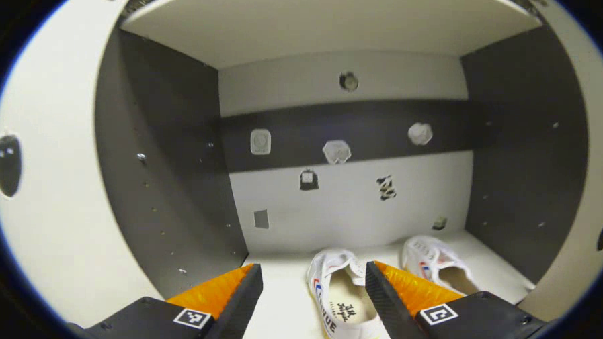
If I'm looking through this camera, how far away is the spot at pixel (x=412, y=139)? 360 mm
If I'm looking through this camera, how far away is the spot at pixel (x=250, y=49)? 279 mm
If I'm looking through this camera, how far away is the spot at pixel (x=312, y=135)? 370 mm
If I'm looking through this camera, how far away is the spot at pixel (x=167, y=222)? 204 mm
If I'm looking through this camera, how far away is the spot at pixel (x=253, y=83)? 354 mm
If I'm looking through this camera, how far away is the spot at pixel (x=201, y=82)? 296 mm
